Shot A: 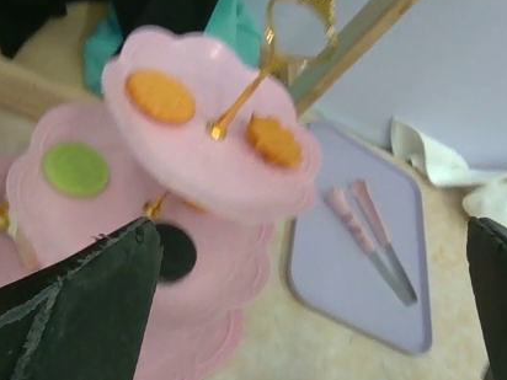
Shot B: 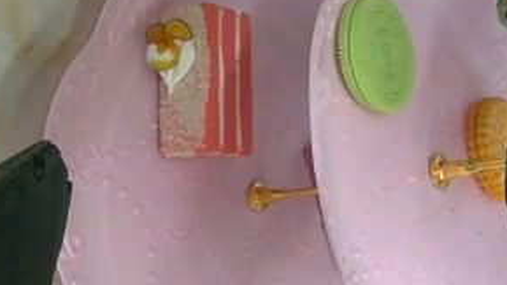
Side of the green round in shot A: left.
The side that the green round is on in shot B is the right.
